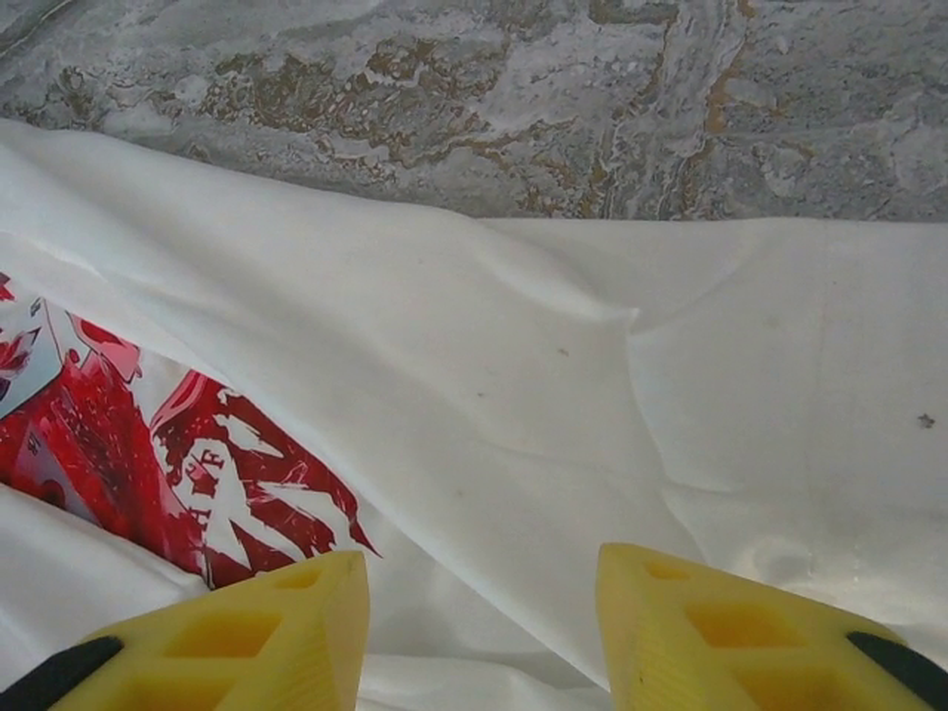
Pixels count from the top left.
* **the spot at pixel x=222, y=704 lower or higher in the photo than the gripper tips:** lower
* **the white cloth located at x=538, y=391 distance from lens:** 16 centimeters
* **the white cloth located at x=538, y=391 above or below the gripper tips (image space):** above
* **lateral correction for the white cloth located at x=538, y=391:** right
